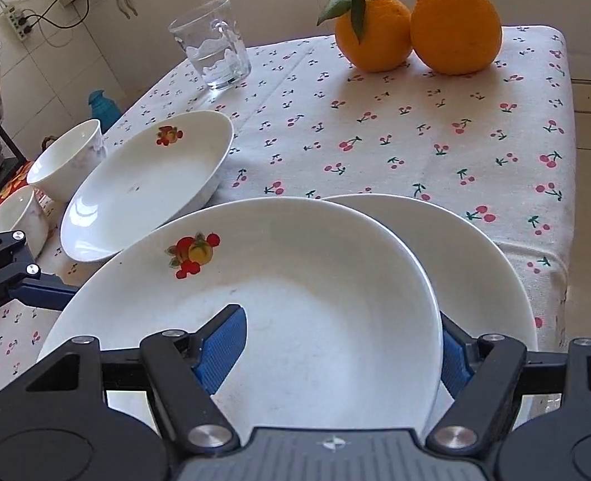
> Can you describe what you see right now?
My black and blue gripper is at a white dish with a fruit decoration, on a table with a cherry-print cloth that also holds more white dishes, cups, a clear glass and two oranges.
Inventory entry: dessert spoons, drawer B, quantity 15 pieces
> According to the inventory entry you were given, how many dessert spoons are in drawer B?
15 pieces
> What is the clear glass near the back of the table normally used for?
It is normally used for drinking water or other beverages.
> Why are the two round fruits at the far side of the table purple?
They aren't purple; they're orange.
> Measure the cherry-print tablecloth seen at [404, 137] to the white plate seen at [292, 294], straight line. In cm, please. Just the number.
17.6
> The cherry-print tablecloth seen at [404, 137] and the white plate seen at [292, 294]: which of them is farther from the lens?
cherry-print tablecloth
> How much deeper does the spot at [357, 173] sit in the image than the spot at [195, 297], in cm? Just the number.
9.7
